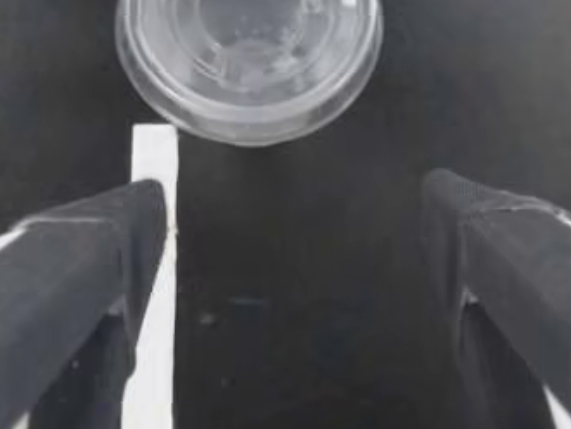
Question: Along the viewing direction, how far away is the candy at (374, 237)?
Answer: There isn't a candy in this view.

Question: Point to the cup, then give the depth in centimetres.
Answer: (250, 18), 21.4 cm

Question: Find the distance between the point at (45, 59) and the camera.
Answer: 21.8 cm.

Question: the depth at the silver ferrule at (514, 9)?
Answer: There isn't a silver ferrule in this view.

